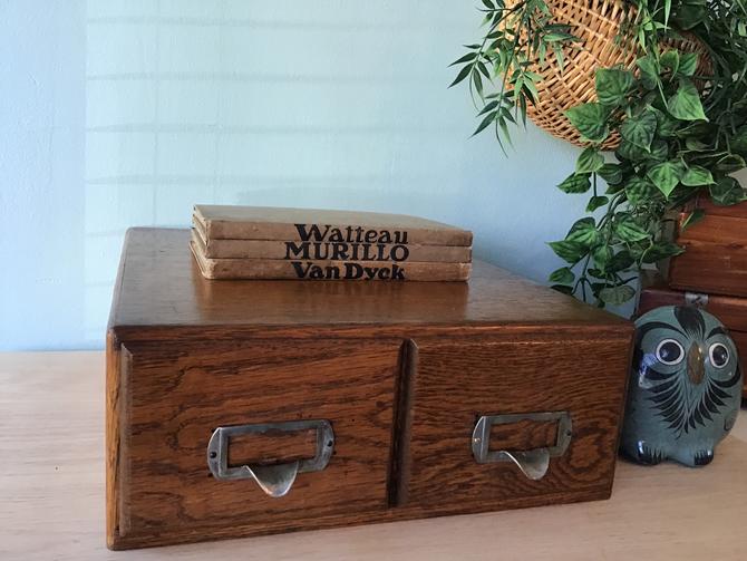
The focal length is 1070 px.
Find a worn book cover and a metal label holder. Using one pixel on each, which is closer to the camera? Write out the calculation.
Worn book cover: pixel (323, 226), depth ≈ 74.8 cm
Metal label holder: pixel (274, 472), depth ≈ 63.9 cm
Compare the depths: 63.9 < 74.8
Closer to the camera: metal label holder
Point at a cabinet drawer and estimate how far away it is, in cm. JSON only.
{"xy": [241, 400], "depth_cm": 62.6}
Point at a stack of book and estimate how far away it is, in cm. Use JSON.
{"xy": [327, 244], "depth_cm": 75.3}
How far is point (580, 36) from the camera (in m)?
0.825
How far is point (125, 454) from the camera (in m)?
0.609
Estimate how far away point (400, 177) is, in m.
0.977
